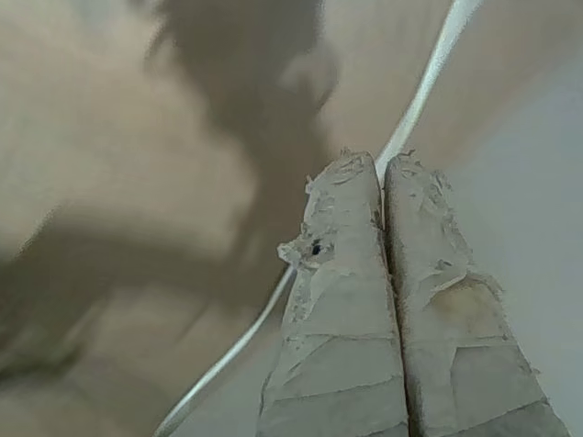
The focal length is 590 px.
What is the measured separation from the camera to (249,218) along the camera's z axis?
611mm

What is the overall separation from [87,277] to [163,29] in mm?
267

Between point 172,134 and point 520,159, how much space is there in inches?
13.75

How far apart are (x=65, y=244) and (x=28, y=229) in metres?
0.04

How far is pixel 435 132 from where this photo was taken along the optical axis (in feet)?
1.96

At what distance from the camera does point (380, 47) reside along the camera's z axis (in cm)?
53.3

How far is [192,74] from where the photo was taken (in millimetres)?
513

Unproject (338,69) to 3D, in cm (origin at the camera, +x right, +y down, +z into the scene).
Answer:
(4.4, -13.6, 53.6)

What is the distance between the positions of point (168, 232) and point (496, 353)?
541 millimetres

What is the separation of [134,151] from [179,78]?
0.08 metres

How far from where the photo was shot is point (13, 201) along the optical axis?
1.796 ft

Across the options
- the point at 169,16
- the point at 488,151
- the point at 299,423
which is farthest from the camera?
the point at 488,151

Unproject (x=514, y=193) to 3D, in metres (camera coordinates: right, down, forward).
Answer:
(0.226, -0.026, 0.586)

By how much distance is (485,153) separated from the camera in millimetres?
620

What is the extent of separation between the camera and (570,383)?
459mm

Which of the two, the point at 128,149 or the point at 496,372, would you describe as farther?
the point at 128,149

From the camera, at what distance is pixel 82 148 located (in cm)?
53.0

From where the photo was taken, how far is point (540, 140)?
0.59 m

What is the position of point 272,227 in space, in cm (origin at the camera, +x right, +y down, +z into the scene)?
(-1.9, 0.9, 62.3)

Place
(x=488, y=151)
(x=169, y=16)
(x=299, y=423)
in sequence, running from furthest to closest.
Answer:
(x=488, y=151) → (x=169, y=16) → (x=299, y=423)

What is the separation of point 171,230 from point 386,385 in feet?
1.77

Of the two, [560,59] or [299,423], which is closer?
[299,423]
